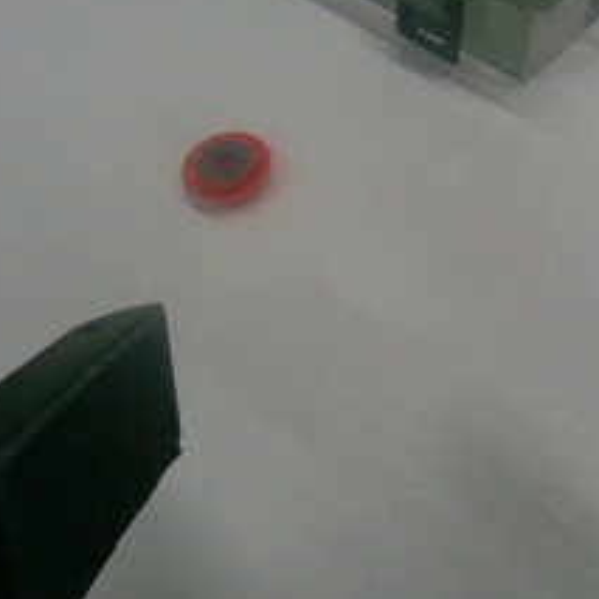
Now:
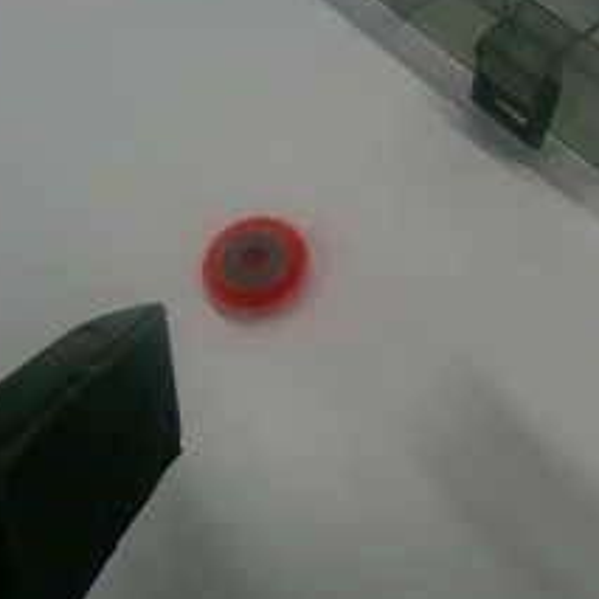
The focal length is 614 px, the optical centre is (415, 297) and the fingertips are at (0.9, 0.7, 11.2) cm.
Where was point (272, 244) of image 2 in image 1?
[239, 151]
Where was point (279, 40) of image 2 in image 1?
[235, 7]
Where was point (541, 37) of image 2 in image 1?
out of view
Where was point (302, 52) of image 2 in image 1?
[255, 14]
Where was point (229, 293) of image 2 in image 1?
[204, 189]
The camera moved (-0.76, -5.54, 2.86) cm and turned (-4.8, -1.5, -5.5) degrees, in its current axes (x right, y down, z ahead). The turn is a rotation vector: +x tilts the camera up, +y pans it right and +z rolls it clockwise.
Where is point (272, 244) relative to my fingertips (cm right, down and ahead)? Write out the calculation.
In image 1: (239, 151)
Lens distortion: small
Corrected for the turn = (239, 151) rotated by (4.8, 1.5, 5.5) degrees = (270, 81)
Disparity in y = 81 − 244 = -163 px
Pixels from centre = 81 − 297 = -216 px
Depth = (focal length × move down − pixels from centre × move ahead) / disparity = (614 × (-5.54) − (-216) × 2.86) / (-163) = (-3401.56 − (-617.76)) / (-163) = -2783.8 / (-163) = 17.1 cm
Right of the camera = (x − centre x) × depth / focal length = (272 − 415) × 17.1 / 614 = -4.0 cm
Down from the camera = (y − centre y) × depth / focal length = (244 − 297) × 17.1 / 614 = -1.5 cm
Offset = (right, down, depth) − fingertips = (-4.0, -1.5, 17.1) − (0.9, 0.7, 11.2) = (-4.9, -2.2, 5.9) cm
Between the fingers? no
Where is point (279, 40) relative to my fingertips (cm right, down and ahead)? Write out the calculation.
In image 1: (235, 7)
Lens distortion: small
Corrected for the turn = (235, 7) rotated by (4.8, 1.5, 5.5) degrees = (277, -72)
Disparity in y = -72 − 40 = -112 px
Pixels from centre = -72 − 297 = -369 px
Depth = (focal length × move down − pixels from centre × move ahead) / disparity = (614 × (-5.54) − (-369) × 2.86) / (-112) = (-3401.56 − (-1055.34)) / (-112) = -2346.22 / (-112) = 20.9 cm
Right of the camera = (x − centre x) × depth / focal length = (279 − 415) × 20.9 / 614 = -4.6 cm
Down from the camera = (y − centre y) × depth / focal length = (40 − 297) × 20.9 / 614 = -8.7 cm
Offset = (right, down, depth) − fingertips = (-4.6, -8.7, 20.9) − (0.9, 0.7, 11.2) = (-5.5, -9.4, 9.7) cm
Between the fingers? no
